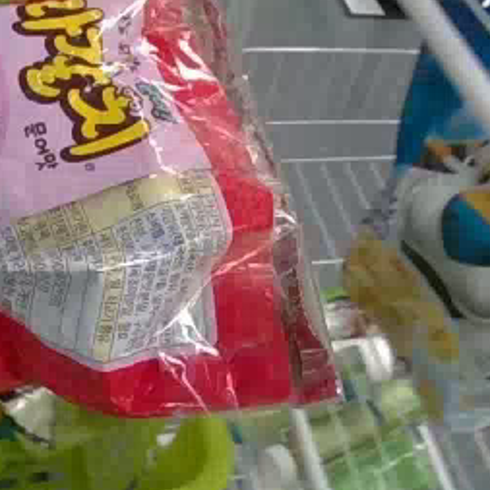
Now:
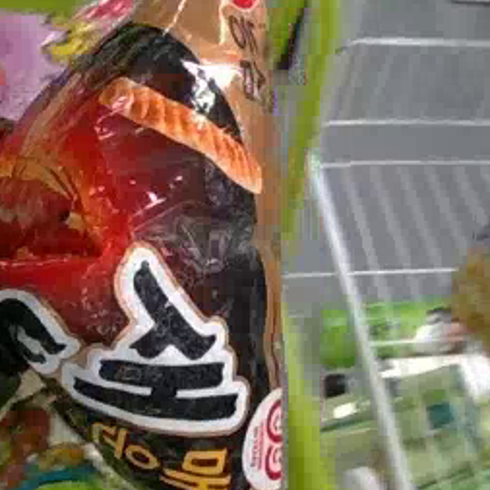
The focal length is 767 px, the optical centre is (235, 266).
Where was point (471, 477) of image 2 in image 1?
[374, 448]
